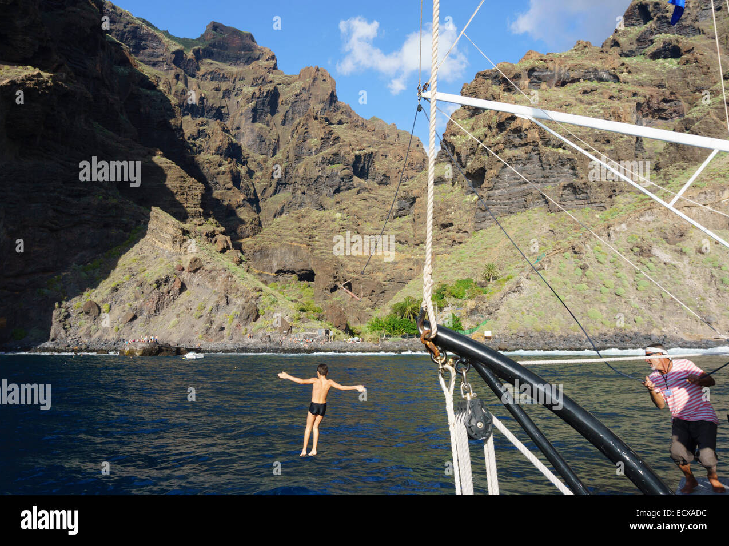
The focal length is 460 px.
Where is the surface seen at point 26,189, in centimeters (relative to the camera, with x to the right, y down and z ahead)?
(-5797, -1436, 7808)

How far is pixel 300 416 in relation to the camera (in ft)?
59.8

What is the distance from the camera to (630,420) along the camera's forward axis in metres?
16.5

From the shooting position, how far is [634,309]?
70.6 m

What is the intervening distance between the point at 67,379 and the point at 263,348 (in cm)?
3876

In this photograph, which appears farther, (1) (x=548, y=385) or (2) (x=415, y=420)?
(2) (x=415, y=420)

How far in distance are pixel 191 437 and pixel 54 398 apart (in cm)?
1544

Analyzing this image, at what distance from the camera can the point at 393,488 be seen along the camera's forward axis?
943 centimetres

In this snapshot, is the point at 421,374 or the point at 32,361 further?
the point at 32,361

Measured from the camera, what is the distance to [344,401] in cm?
2326

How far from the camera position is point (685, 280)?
224ft

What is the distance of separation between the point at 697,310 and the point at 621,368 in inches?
1456

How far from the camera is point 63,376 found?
36547 millimetres

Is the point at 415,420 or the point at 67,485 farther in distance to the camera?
the point at 415,420

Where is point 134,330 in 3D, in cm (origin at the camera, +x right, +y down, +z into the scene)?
(-3934, 984, 7792)

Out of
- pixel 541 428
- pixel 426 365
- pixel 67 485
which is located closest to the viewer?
pixel 67 485

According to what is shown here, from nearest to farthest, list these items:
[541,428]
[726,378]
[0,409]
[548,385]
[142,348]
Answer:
[548,385] < [541,428] < [0,409] < [726,378] < [142,348]

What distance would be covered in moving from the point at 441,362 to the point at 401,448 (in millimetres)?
9435

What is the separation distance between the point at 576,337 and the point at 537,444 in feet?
238

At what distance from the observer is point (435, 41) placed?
4.79 meters

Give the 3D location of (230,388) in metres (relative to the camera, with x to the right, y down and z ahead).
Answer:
(-8.41, 7.25, 28.50)

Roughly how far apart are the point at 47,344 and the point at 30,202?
25194 millimetres

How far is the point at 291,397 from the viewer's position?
2434cm
